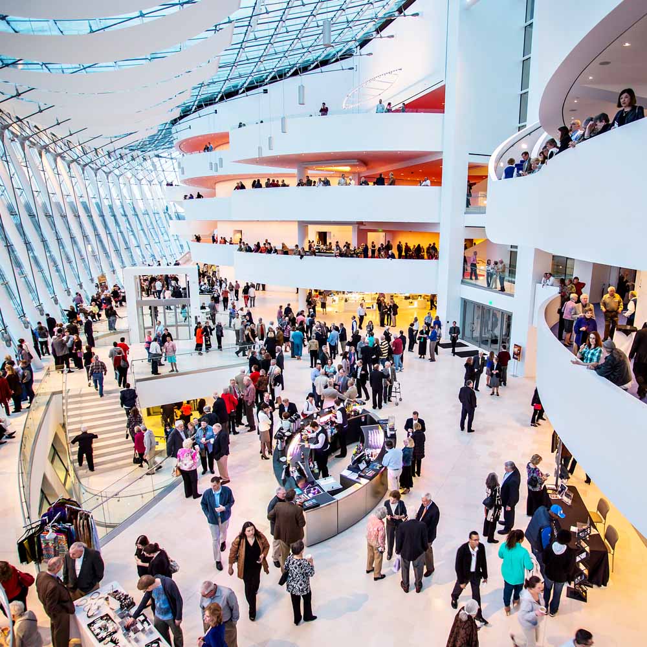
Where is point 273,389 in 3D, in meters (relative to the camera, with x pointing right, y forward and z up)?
(-1.41, 13.91, -1.87)

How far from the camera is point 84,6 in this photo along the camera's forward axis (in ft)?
36.0

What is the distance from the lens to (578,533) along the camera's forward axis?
709 centimetres

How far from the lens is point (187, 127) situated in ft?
128

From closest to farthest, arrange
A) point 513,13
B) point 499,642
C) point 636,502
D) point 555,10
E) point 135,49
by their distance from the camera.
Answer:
point 636,502 < point 499,642 < point 555,10 < point 135,49 < point 513,13

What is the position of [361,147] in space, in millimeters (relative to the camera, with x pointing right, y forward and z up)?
(1723, 22109, 7863)

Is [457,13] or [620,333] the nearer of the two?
[620,333]

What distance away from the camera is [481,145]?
2059cm

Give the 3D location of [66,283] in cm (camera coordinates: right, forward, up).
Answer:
(-1421, 2736, 220)

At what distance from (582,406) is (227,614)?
498 centimetres

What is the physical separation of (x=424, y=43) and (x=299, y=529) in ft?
72.1

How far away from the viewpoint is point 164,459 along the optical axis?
9.89 meters

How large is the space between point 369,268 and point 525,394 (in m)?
9.96

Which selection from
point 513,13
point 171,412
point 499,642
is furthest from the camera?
point 513,13

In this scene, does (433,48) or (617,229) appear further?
(433,48)

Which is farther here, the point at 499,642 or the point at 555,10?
the point at 555,10

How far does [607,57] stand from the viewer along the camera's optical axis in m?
7.87

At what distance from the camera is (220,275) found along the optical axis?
127 feet

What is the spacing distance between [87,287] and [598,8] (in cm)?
3105

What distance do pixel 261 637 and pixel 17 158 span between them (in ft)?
83.1

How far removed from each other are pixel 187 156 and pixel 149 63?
19.6 metres

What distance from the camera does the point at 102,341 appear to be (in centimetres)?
1947

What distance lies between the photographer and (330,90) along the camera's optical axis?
29.4 m
